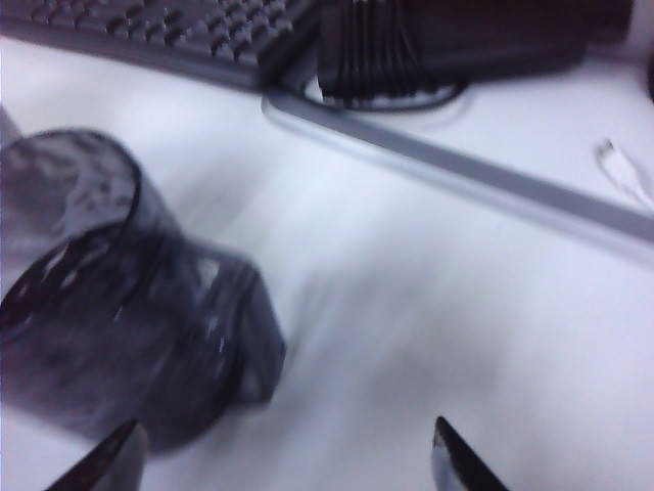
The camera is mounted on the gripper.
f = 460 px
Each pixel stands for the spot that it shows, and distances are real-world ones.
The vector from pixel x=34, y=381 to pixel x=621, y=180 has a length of 9.6 in.
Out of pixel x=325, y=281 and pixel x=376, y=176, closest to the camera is pixel x=325, y=281.
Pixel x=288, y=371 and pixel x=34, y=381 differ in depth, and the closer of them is pixel x=34, y=381.
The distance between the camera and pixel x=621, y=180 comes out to 8.6 in.
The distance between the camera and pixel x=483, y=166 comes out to 9.3 in.
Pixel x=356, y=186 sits 9.9 in from the camera.
